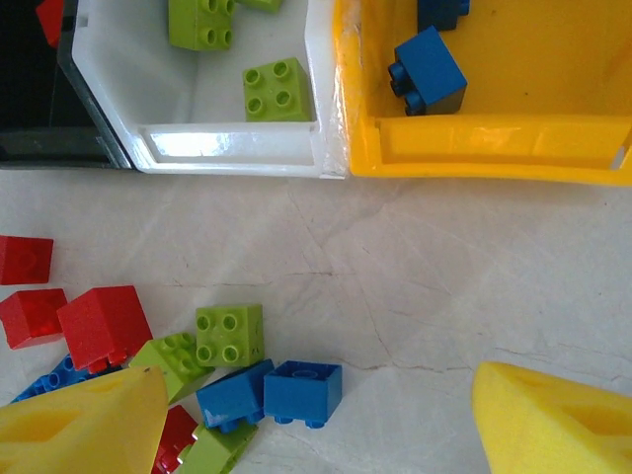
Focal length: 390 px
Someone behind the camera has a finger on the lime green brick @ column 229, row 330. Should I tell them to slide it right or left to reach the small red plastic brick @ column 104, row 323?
left
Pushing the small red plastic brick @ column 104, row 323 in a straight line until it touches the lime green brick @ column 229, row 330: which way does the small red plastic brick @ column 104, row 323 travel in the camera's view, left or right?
right
